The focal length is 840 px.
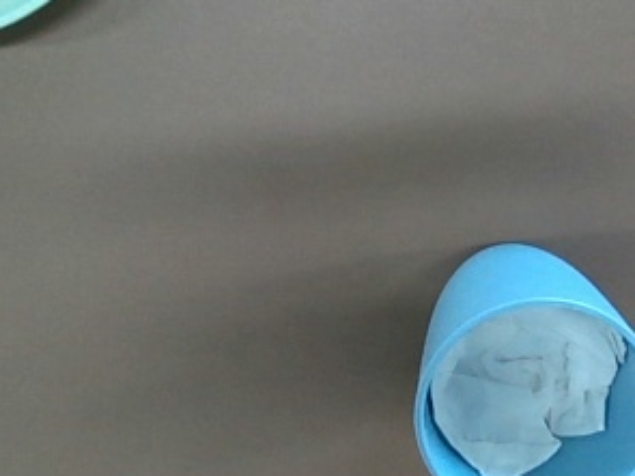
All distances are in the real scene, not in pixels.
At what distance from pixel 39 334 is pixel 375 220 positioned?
0.154 m

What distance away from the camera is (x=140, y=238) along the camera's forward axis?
364mm

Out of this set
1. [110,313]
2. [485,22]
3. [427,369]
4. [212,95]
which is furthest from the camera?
[110,313]

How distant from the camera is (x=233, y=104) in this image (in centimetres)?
34.4

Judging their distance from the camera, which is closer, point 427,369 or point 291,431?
point 427,369

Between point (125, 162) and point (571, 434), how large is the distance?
207 millimetres

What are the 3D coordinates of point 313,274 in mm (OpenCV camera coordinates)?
(-1, 15, 360)

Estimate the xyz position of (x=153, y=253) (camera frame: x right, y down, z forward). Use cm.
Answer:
(-6.8, 0.6, 36.5)

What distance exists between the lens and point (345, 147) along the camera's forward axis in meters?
0.343

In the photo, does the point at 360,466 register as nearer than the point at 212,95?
No

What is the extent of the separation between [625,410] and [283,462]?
0.166 meters

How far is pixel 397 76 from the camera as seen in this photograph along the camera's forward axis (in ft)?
1.092

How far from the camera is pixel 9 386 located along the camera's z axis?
390 millimetres

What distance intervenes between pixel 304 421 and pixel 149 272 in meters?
0.094

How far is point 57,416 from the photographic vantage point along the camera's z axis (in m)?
0.392

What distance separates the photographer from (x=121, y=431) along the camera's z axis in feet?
1.280

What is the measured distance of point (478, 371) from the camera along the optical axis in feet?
0.971

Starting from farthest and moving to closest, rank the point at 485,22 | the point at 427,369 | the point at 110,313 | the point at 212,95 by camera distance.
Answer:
the point at 110,313, the point at 212,95, the point at 485,22, the point at 427,369

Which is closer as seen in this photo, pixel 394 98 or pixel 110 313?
pixel 394 98

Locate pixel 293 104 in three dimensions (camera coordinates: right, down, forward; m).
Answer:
(-0.009, -0.054, 0.341)

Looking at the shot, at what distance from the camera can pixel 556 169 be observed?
33.5cm

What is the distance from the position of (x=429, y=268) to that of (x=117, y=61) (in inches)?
6.00

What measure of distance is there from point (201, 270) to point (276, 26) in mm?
107
